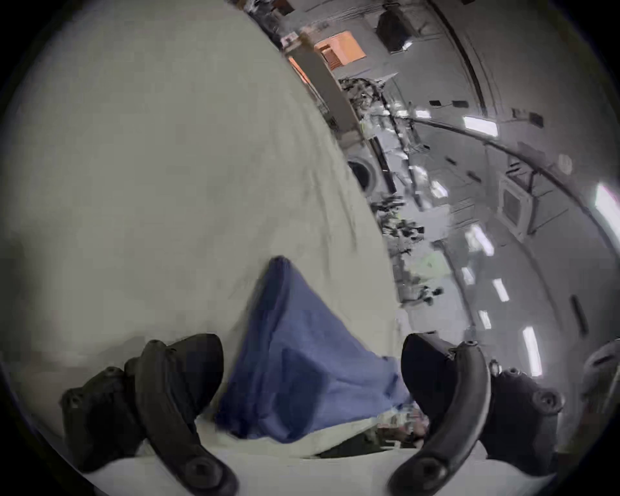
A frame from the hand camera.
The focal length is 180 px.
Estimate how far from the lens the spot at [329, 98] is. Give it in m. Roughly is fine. 0.8
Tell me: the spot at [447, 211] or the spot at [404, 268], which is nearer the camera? spot at [404, 268]
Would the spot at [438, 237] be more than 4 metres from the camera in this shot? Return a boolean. true
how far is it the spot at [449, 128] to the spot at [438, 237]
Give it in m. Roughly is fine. 4.2
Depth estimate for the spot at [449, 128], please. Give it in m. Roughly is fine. 3.8
